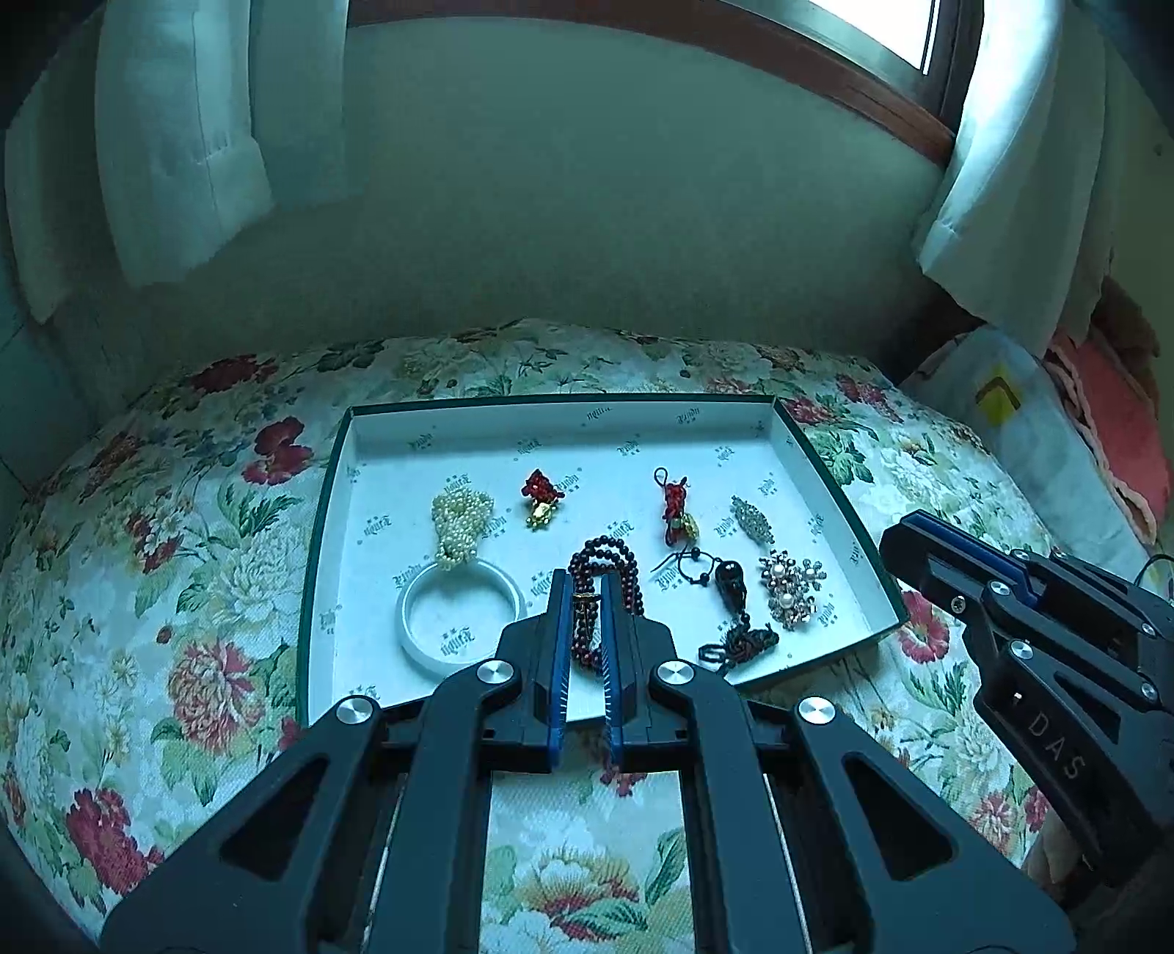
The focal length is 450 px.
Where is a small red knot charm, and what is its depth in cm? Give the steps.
Position in the image: (544, 494)
Edge pixels: (526, 521), (549, 480)
Size in the image = sqrt((549 - 526)^2 + (521 - 480)^2) = 47 px
Actual size: about 2.9 cm
Distance from the camera = focal length * actual size / size in the image = 450 * 2.9 / 47 = 27.8 cm
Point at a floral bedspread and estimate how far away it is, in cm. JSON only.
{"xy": [226, 501], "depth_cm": 25.0}
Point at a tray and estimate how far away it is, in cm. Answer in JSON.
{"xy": [601, 448], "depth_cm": 33.0}
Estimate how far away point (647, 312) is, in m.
0.533
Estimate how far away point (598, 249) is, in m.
0.465
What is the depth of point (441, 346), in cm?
42.8
